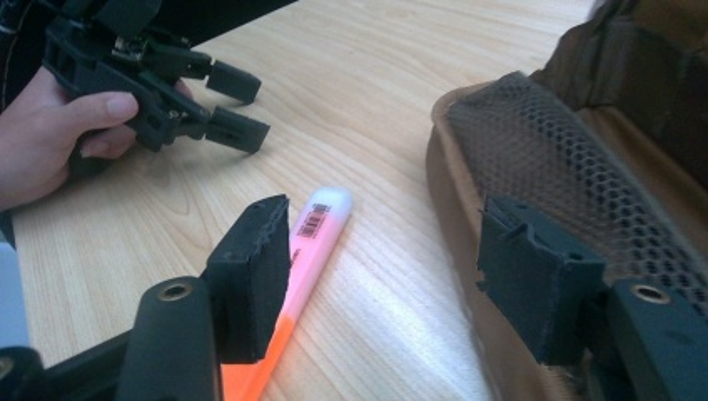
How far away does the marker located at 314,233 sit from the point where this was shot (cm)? approx. 19.1 cm
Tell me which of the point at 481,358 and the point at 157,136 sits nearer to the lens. the point at 481,358
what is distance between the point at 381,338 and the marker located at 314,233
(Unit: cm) approx. 6.2 cm
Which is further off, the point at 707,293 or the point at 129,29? the point at 129,29
